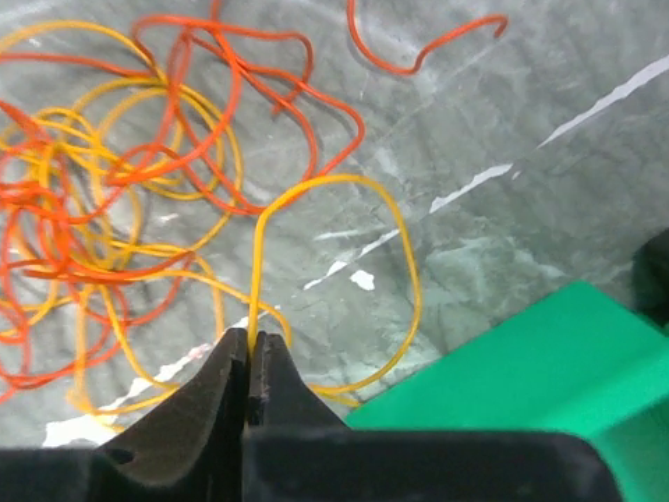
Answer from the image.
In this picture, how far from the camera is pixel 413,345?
22.8 cm
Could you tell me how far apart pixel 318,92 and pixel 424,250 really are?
6.6 cm
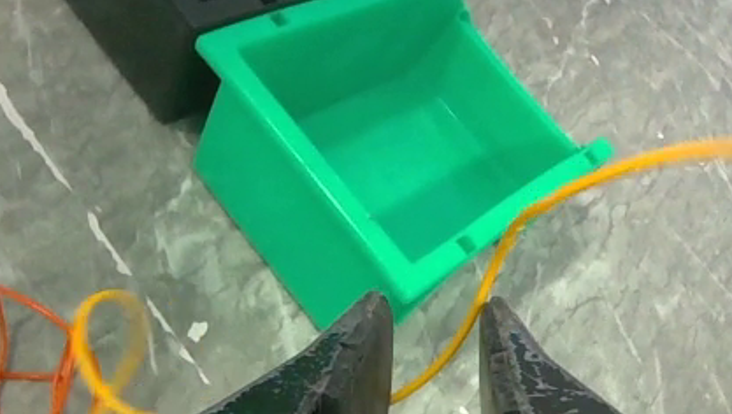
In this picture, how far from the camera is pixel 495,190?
40.1 cm
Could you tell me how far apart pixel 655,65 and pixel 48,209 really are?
41.0 cm
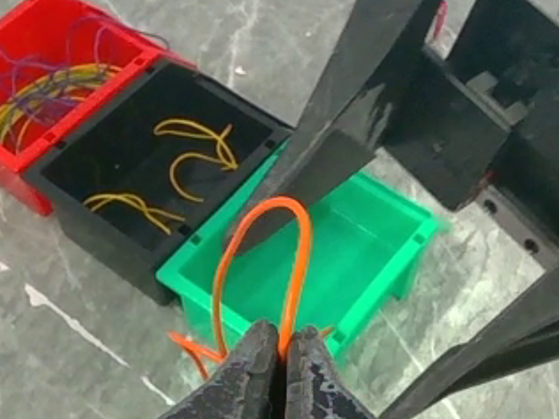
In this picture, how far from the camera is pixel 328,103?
22.9 cm
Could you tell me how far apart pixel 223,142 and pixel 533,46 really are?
40.1 cm
